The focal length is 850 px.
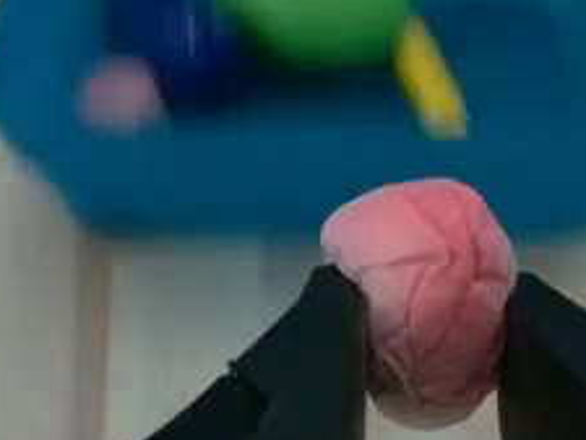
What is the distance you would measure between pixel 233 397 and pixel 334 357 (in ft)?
0.039

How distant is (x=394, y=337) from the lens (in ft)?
0.325

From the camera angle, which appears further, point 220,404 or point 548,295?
point 548,295

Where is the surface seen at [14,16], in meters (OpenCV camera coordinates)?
(-0.075, -0.056, 0.231)

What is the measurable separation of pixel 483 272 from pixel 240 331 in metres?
0.152

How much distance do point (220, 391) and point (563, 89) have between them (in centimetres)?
24.6

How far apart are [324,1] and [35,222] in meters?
0.113

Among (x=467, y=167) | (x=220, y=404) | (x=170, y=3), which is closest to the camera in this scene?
(x=220, y=404)

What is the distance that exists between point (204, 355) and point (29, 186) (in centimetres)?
8.1

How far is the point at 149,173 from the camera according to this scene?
0.228m

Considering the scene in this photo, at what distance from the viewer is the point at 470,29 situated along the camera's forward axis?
302 millimetres

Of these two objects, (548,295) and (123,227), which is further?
(123,227)

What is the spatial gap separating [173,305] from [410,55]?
0.379 feet

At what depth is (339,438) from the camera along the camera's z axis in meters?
0.077

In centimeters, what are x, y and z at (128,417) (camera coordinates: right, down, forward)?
(-4.3, 5.3, 23.4)

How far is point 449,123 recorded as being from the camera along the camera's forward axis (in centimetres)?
27.0

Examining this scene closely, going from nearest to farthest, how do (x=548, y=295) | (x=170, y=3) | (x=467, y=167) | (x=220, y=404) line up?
(x=220, y=404)
(x=548, y=295)
(x=467, y=167)
(x=170, y=3)

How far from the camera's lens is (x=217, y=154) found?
0.219 m

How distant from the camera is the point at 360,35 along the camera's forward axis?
0.273 meters

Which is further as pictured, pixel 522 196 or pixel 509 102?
pixel 509 102

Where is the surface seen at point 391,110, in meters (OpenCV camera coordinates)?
(0.034, -0.038, 0.287)

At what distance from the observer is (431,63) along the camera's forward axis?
28.4 cm

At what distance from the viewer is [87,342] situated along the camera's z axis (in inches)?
9.64
